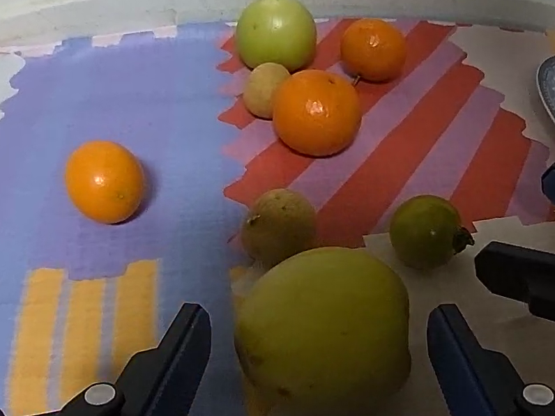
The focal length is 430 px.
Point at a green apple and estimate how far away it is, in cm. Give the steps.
Pixel: (276, 32)
Endpoints: (234, 30), (317, 36)
Apparent size = sqrt((317 - 234)^2 + (36 - 30)^2) = 83 px
Physical size: about 4.8 cm
Depth = focal length * physical size / apparent size = 430 * 4.8 / 83 = 24.9 cm
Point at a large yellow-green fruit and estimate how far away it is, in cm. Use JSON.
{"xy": [325, 332], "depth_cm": 8.9}
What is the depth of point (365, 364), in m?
0.089
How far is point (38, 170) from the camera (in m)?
0.181
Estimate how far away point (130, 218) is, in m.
0.167
